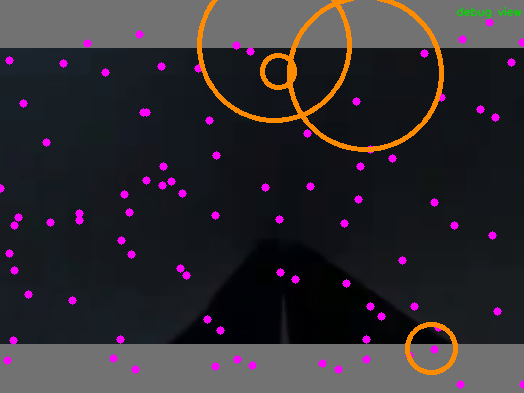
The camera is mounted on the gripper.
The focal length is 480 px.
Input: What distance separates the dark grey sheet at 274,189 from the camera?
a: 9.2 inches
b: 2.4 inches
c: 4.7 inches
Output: c
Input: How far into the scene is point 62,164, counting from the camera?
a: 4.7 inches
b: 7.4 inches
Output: a
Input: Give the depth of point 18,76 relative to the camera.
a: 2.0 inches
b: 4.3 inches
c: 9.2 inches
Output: b
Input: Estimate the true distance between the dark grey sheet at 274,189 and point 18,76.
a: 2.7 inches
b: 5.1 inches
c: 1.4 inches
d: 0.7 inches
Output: a
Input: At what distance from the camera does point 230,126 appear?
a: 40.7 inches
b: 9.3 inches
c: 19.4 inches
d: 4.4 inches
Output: d
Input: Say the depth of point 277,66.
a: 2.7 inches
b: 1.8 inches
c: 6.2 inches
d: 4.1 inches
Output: d
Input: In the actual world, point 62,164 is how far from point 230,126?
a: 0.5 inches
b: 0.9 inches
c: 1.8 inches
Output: c
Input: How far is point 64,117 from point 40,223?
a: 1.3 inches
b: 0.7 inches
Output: a
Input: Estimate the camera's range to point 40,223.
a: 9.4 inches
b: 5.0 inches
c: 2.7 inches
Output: b
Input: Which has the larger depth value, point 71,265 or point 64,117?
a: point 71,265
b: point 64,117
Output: a
